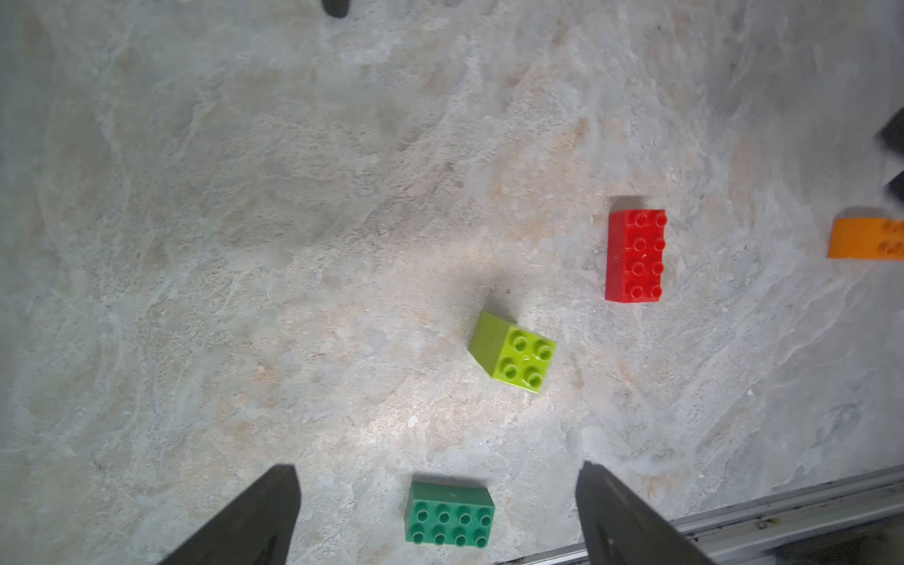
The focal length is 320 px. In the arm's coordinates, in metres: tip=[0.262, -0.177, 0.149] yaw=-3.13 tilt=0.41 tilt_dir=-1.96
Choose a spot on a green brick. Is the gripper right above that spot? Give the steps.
Green brick: pixel (513, 354)
Going straight down, the gripper lands at: (408, 354)
Error right in the image ≈ 0.055 m
Error up in the image ≈ 0.012 m
Image right, in the arm's axes = (cos(yaw), sin(yaw)) = (cos(-3.13), sin(-3.13)) = (-1.000, -0.012)
Image up, in the arm's axes = (-sin(yaw), cos(yaw)) = (0.012, -1.000)
Move = error right × image right + error up × image up = 0.055 × (-1.000, -0.012) + 0.012 × (0.012, -1.000) = (-0.055, -0.013) m
New position = tip + move = (0.262, -0.177) + (-0.055, -0.013) = (0.207, -0.190) m
Distance to move = √((-0.055)² + (-0.013)²) = 0.057 m
Lined up (within 0.02 m)? 0.057 ≥ 0.02, so no
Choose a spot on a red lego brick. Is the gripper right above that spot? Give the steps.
Red lego brick: pixel (635, 226)
Going straight down, the gripper lands at: (408, 354)
Error right in the image ≈ 0.160 m
Error up in the image ≈ 0.085 m
Image right, in the arm's axes = (cos(yaw), sin(yaw)) = (cos(-3.13), sin(-3.13)) = (-1.000, -0.012)
Image up, in the arm's axes = (-sin(yaw), cos(yaw)) = (0.012, -1.000)
Move = error right × image right + error up × image up = 0.160 × (-1.000, -0.012) + 0.085 × (0.012, -1.000) = (-0.159, -0.087) m
New position = tip + move = (0.262, -0.177) + (-0.159, -0.087) = (0.103, -0.264) m
Distance to move = √((-0.159)² + (-0.087)²) = 0.181 m
Lined up (within 0.02 m)? 0.181 ≥ 0.02, so no
